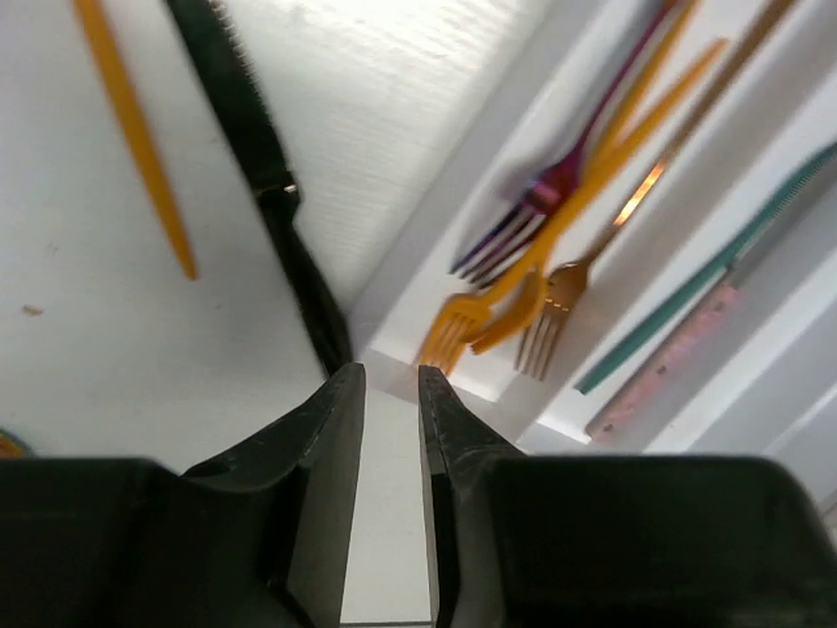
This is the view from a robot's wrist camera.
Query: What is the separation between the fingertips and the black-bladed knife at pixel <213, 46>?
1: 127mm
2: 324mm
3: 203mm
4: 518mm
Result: 1
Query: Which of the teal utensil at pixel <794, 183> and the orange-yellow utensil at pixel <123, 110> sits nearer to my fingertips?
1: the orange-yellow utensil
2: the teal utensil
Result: 1
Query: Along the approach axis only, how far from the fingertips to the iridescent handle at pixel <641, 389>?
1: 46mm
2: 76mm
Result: 2
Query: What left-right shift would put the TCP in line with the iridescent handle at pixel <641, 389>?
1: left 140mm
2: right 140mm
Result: 2
